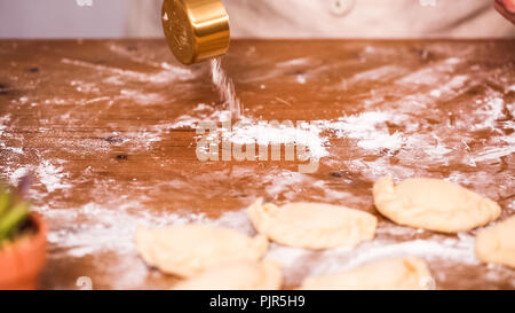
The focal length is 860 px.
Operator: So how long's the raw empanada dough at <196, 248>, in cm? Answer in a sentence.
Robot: The longest side of the raw empanada dough at <196, 248> is approximately 12.5 cm.
